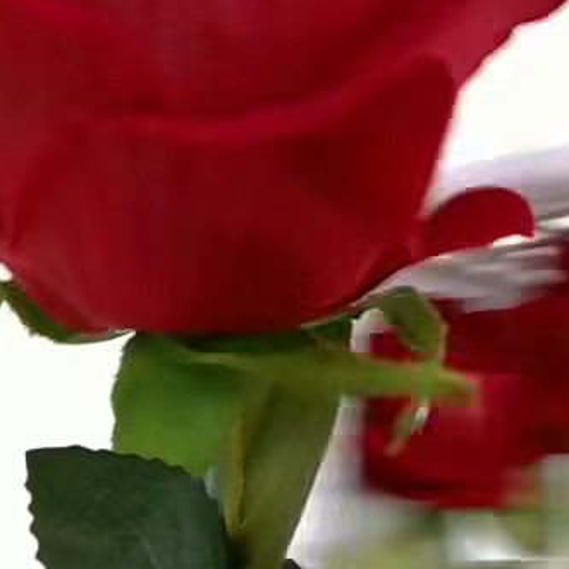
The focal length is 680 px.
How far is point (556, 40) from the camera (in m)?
0.349
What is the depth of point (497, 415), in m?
0.222
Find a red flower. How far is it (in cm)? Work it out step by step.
Position in the image: (485, 454)
Endpoints: (362, 470), (529, 432)
Apparent size = sqrt((529 - 362)^2 + (470 - 432)^2) = 171 px
Physical size: about 5.9 cm
Distance = focal length * physical size / apparent size = 680 * 5.9 / 171 = 23.5 cm
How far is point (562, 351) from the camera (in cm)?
21.8
